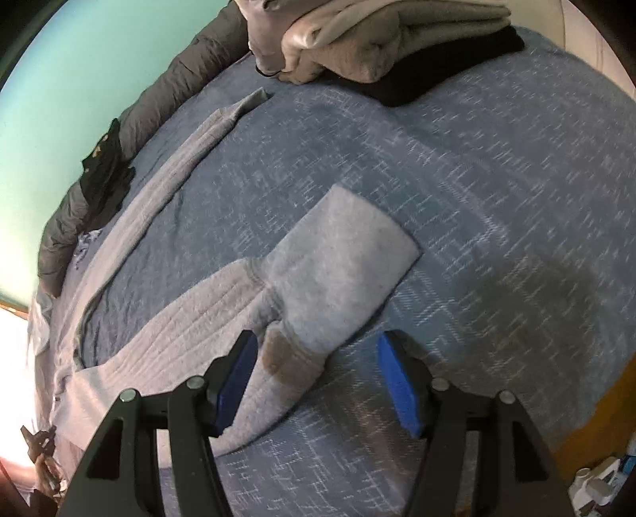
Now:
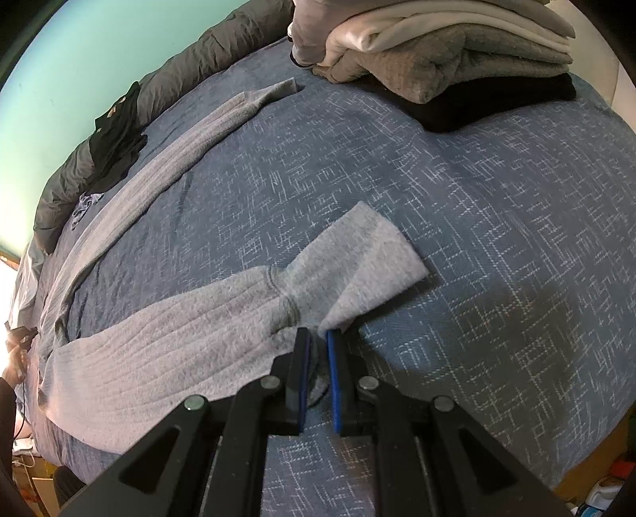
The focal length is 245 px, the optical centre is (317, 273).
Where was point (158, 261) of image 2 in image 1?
[163, 273]
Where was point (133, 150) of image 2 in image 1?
[124, 182]
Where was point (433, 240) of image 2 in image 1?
[402, 193]
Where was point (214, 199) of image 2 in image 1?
[206, 207]
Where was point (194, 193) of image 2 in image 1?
[187, 207]
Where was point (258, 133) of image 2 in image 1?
[238, 143]
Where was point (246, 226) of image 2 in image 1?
[237, 222]
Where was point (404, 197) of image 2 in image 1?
[370, 164]
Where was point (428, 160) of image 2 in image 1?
[387, 128]
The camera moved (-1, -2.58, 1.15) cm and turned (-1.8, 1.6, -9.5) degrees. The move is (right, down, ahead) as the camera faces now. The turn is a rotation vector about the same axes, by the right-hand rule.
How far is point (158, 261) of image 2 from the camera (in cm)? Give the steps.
Same point in image 1: (163, 273)
Lens distortion: too large to triangulate
Depth ~ 24.9 cm
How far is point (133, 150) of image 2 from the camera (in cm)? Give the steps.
Same point in image 1: (124, 182)
Lens distortion: too large to triangulate
Depth ~ 51.7 cm
